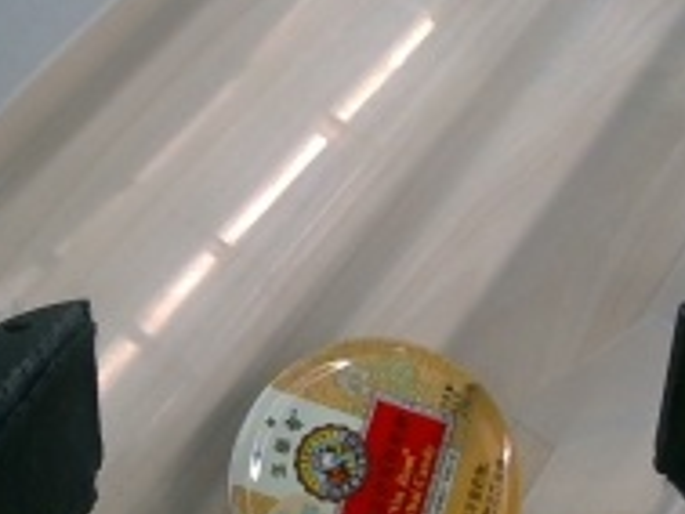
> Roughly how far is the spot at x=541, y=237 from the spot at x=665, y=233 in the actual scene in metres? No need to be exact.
0.04 m
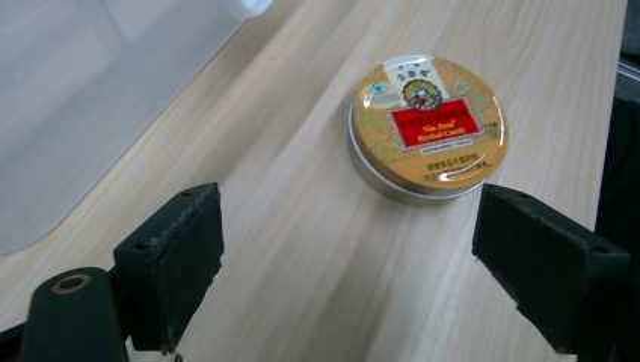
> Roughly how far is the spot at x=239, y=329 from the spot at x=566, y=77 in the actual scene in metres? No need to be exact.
0.23 m
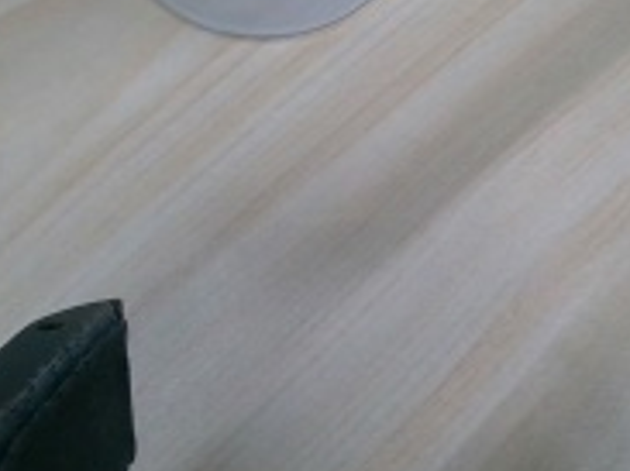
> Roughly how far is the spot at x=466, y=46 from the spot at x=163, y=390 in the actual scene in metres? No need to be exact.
0.09 m
